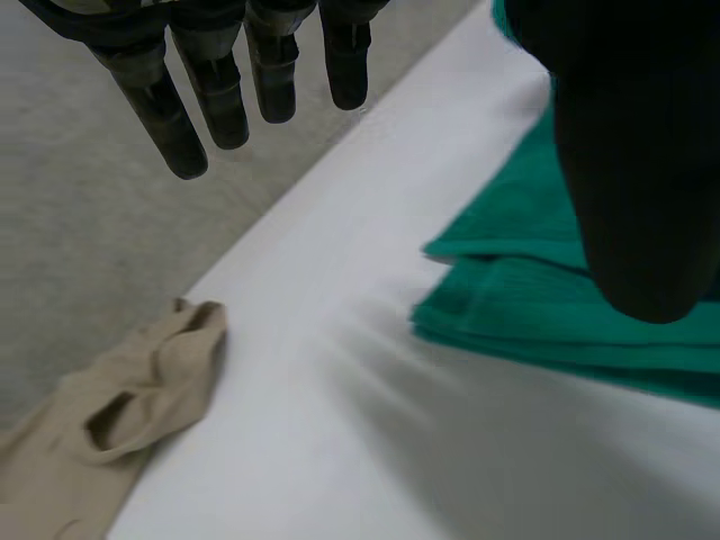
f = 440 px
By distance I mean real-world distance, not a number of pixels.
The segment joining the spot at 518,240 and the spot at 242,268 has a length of 16.4 inches.
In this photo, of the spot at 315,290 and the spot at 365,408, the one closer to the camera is the spot at 365,408.
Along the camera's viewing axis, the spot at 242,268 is 23.4 inches out.
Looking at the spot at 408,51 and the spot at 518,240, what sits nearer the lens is the spot at 518,240.
